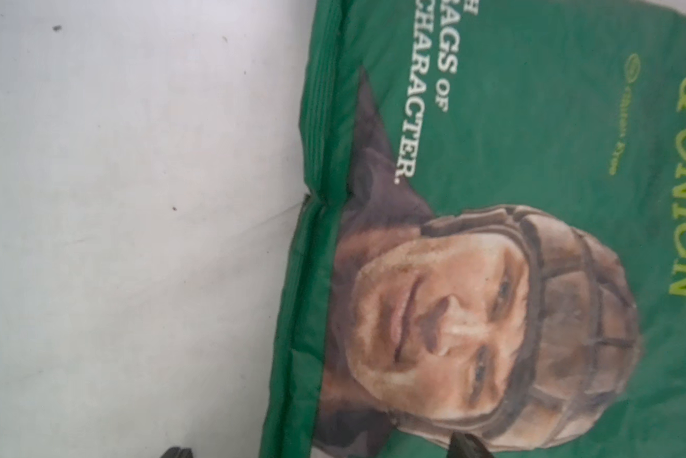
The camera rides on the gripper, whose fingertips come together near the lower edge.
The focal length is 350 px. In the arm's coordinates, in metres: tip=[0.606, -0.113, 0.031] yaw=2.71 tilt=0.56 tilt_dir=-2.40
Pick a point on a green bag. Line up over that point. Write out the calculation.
Green bag: at (533, 287)
Where the gripper would land: (296, 457)
Offset right in the picture ≈ 0.074 m
Offset up in the picture ≈ 0.043 m
Picture right, in the arm's axes = (cos(yaw), sin(yaw)) = (cos(2.71), sin(2.71)) = (-0.908, 0.418)
Picture up, in the arm's axes = (-sin(yaw), cos(yaw)) = (-0.418, -0.908)
Move = offset right · picture right + offset up · picture up = 0.074 · (-0.908, 0.418) + 0.043 · (-0.418, -0.908) = (-0.085, -0.008) m
Goal = tip + move = (0.606, -0.113) + (-0.085, -0.008) = (0.521, -0.121) m
Distance to move = √((-0.085)² + (-0.008)²) = 0.085 m
Already lined up (within 0.02 m)? 0.085 ≥ 0.02, so no
